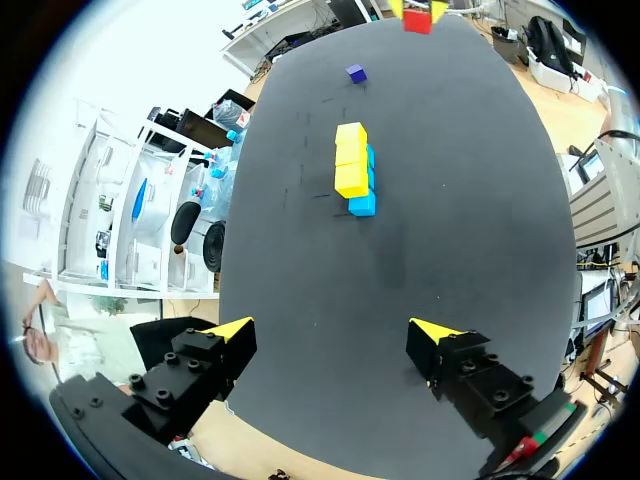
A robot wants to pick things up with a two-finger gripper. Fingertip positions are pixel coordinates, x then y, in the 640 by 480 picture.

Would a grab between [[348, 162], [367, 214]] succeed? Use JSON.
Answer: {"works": false, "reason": "finger_hits_object"}

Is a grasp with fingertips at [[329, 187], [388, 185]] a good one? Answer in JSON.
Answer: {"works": true}

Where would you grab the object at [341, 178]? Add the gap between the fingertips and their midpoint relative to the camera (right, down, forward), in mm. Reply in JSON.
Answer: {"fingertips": [[332, 170], [382, 155]], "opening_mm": 71, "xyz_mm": [35, -105, 257]}

